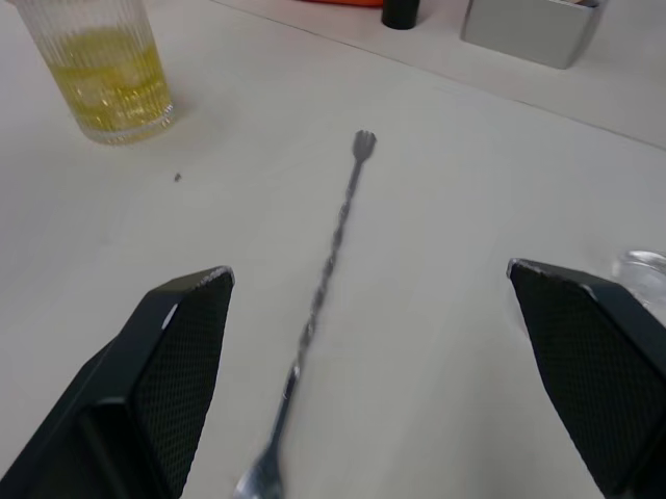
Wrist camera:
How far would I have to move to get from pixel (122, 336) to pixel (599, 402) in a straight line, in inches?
Approx. 3.1 in.
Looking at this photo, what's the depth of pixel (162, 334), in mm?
Approx. 64 mm.
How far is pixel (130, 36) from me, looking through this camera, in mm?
Approx. 246 mm.
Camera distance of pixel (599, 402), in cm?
Approx. 6.8 cm.
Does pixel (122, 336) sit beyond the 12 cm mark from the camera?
Nope.
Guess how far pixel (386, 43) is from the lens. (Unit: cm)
Approx. 39.1 cm.
